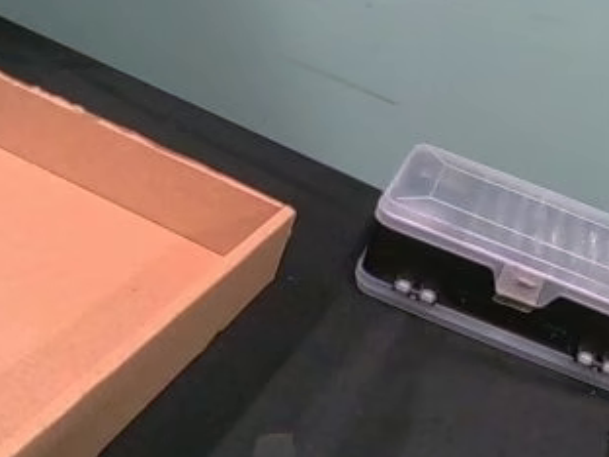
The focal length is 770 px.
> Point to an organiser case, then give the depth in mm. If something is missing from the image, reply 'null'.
[531, 270], 343 millimetres
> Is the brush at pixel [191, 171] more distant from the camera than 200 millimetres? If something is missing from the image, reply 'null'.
null
